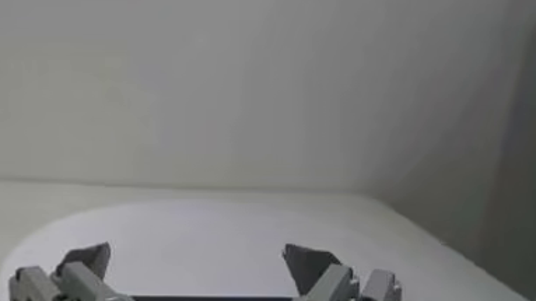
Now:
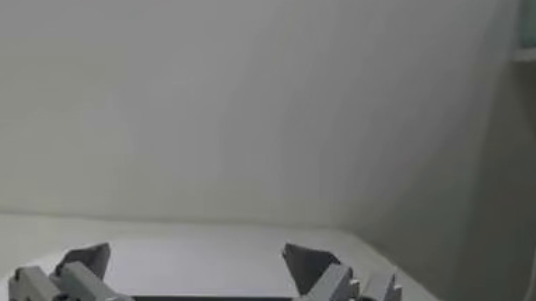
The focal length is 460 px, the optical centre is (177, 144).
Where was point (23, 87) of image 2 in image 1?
[43, 56]
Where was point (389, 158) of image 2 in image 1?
[413, 121]
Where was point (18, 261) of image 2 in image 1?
[45, 223]
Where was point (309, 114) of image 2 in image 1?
[331, 77]
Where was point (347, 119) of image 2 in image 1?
[370, 82]
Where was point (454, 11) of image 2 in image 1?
out of view
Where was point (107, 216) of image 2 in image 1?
[129, 183]
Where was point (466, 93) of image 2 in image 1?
[494, 52]
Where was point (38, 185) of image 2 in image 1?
[61, 153]
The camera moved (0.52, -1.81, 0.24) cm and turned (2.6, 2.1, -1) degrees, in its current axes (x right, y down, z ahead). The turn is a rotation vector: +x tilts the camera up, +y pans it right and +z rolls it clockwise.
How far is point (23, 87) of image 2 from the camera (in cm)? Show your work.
Same point in image 1: (43, 56)
Lens distortion: small
Without the rotation = (43, 56) rotated by (-2.6, -2.1, 1) degrees = (27, 74)
Parallax in y = 74 - 87 = -13 px
Pixels from centre = 74 - 144 = -70 px
Depth = (focal length × move down - pixels from centre × move ahead) / parallax = (460 × (-1.81) - (-70) × 0.24) / (-13) = (-832.6 - (-16.8)) / (-13) = -815.8 / (-13) = 62.8 cm
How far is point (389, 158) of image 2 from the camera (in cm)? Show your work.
Same point in image 1: (413, 121)
Lens distortion: small
Without the rotation = (413, 121) rotated by (-2.6, -2.1, 1) degrees = (392, 146)
Parallax in y = 146 - 158 = -12 px
Pixels from centre = 146 - 144 = 2 px
Depth = (focal length × move down - pixels from centre × move ahead) / parallax = (460 × (-1.81) - 2 × 0.24) / (-12) = (-832.6 - 0.48) / (-12) = -833.08 / (-12) = 69.4 cm
